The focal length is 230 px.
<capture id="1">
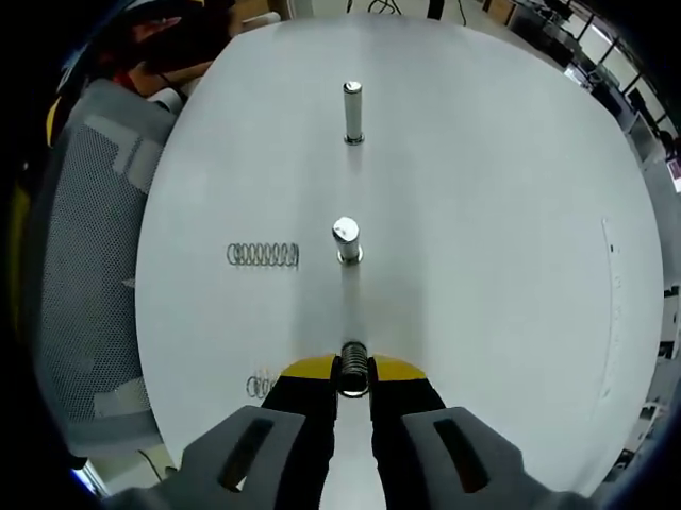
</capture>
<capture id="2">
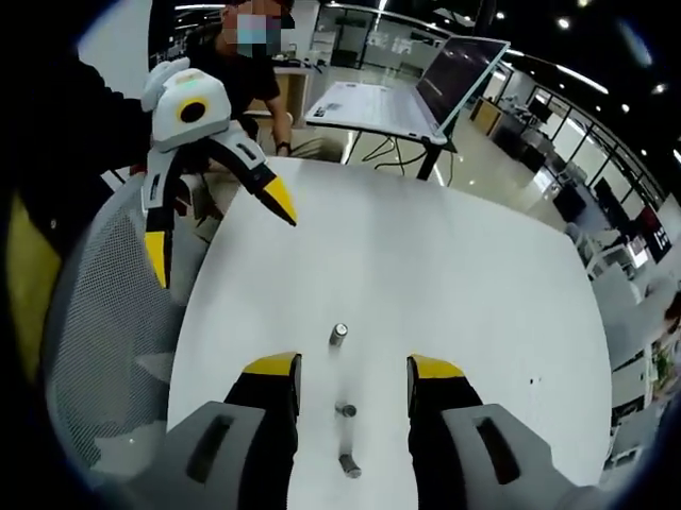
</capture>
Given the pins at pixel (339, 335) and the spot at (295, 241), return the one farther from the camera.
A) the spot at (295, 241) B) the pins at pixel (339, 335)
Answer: A) the spot at (295, 241)
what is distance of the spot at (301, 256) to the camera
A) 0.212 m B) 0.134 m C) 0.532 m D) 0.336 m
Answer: D) 0.336 m
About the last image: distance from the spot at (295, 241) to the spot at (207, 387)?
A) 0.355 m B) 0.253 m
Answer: B) 0.253 m
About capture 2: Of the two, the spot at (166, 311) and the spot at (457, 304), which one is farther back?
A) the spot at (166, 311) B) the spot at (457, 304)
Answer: B) the spot at (457, 304)
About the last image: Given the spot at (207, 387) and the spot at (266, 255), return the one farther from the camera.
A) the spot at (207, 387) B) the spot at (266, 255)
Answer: B) the spot at (266, 255)
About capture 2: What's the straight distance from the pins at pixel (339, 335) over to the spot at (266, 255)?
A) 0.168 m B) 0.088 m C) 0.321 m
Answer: A) 0.168 m
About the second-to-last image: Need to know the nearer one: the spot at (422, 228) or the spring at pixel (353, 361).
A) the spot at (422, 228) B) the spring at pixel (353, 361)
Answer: B) the spring at pixel (353, 361)
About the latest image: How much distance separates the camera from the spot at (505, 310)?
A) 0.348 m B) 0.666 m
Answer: A) 0.348 m
